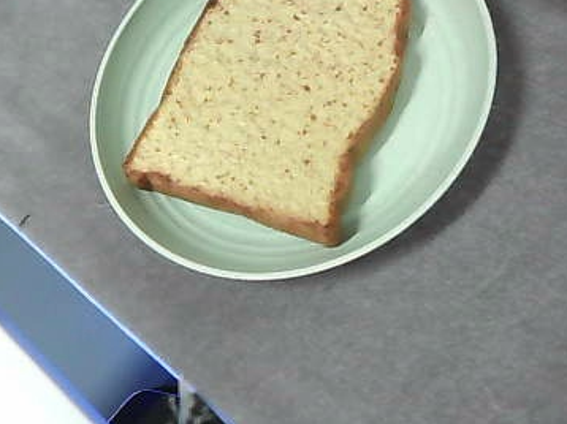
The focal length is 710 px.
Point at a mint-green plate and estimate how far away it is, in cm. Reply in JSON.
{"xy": [422, 147], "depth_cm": 33.8}
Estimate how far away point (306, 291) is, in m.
0.340
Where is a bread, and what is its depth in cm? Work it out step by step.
Position in the image: (285, 76)
Edge pixels: (182, 49), (381, 123)
Size in the image = sqrt((381 - 182)^2 + (123 - 49)^2) = 212 px
True size ≈ 11.2 cm
Depth = focal length * true size / size in the image = 710 * 11.2 / 212 = 37.5 cm
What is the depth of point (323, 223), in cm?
32.1
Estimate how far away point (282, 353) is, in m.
0.336
